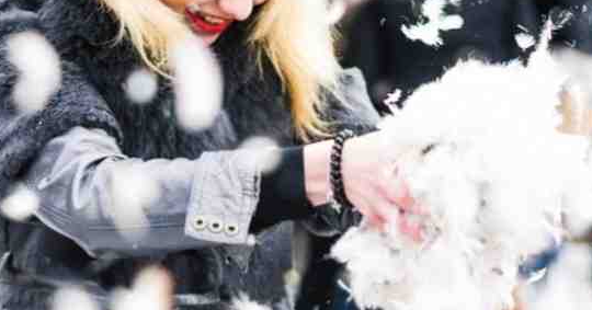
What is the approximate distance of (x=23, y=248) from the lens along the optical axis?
5.11m

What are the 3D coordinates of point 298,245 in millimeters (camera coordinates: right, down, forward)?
(8, 264, 10974)

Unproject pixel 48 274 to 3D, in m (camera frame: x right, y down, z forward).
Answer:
(-0.33, 0.16, 5.09)

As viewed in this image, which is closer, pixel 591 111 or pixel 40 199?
pixel 40 199

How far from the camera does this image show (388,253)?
471cm

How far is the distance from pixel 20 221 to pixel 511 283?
709 mm

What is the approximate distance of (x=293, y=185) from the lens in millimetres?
4581

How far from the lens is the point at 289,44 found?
209 inches

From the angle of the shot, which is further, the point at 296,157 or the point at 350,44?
the point at 350,44

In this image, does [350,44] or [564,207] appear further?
[350,44]

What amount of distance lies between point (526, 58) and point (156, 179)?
194 inches

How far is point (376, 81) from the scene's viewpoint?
10.2 meters

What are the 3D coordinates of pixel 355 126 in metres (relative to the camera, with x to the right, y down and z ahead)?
(0.09, -0.04, 5.40)

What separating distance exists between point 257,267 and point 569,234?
689 mm

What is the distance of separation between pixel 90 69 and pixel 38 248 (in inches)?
9.9

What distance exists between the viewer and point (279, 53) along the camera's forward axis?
5.31 metres

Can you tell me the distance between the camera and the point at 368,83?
33.2 ft

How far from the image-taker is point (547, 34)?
9.01 meters

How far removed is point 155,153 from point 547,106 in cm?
65

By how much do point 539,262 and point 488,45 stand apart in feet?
1.87

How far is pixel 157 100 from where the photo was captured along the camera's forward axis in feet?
16.7
